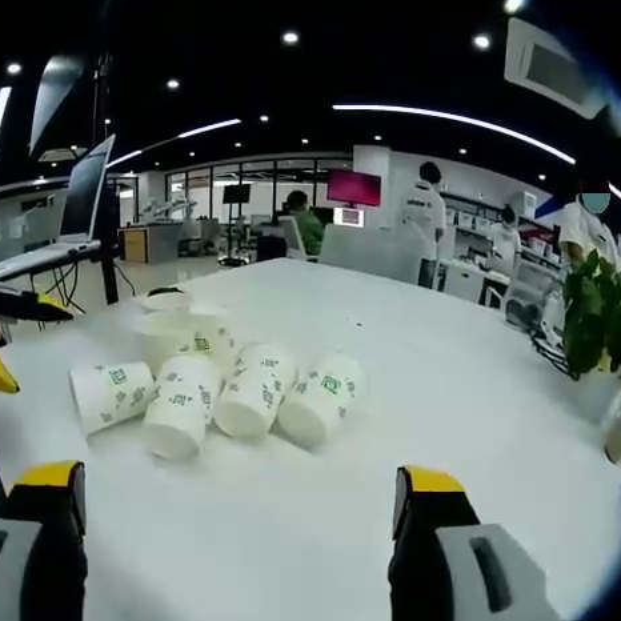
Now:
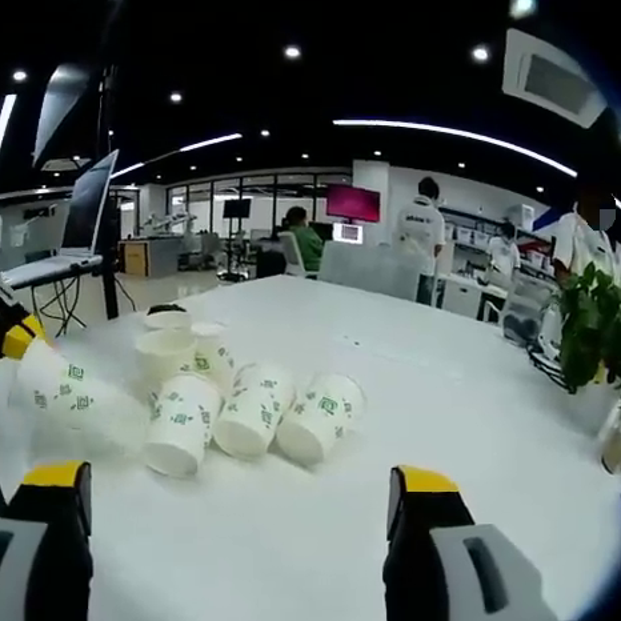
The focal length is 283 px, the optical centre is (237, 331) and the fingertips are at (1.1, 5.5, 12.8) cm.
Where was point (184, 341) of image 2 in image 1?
[184, 322]
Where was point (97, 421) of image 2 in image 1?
[96, 405]
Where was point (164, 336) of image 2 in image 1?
[163, 317]
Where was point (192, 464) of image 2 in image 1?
[192, 445]
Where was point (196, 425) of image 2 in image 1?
[195, 406]
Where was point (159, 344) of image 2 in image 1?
[158, 325]
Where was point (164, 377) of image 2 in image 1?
[163, 358]
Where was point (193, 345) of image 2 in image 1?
[193, 326]
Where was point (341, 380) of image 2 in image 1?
[344, 360]
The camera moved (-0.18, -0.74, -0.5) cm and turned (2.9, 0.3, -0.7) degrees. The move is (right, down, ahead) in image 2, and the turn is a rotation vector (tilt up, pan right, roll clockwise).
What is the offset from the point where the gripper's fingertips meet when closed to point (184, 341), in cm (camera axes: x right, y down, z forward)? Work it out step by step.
Match in image 1: (184, 322)
Lens distortion: small
With the camera's turn undone = (184, 322) rotated by (-2.9, -0.3, 0.7) degrees = (183, 336)
Shift in y = 336 − 341 = -5 px, too small to triangulate
Depth ≈ 34.1 cm
Right of the camera = (x − centre x) × depth ÷ focal length = (184 − 237) × 34.1 ÷ 283 = -6.4 cm
Down from the camera = (y − centre y) × depth ÷ focal length = (341 − 331) × 34.1 ÷ 283 = 1.2 cm
Offset = (right, down, depth) − fingertips = (-6.4, 1.2, 34.1) − (1.1, 5.5, 12.8) = (-7.5, -4.3, 21.3) cm
Between the fingers? no
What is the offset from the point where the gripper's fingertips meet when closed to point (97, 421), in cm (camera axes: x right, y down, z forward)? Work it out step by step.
Match in image 1: (96, 405)
Lens distortion: too large to triangulate
Depth ≈ 21.9 cm
Right of the camera ≈ -12.4 cm
Down from the camera ≈ 8.0 cm
Offset = (right, down, depth) − fingertips = (-12.4, 8.0, 21.9) − (1.1, 5.5, 12.8) = (-13.5, 2.5, 9.1) cm
Between the fingers? no
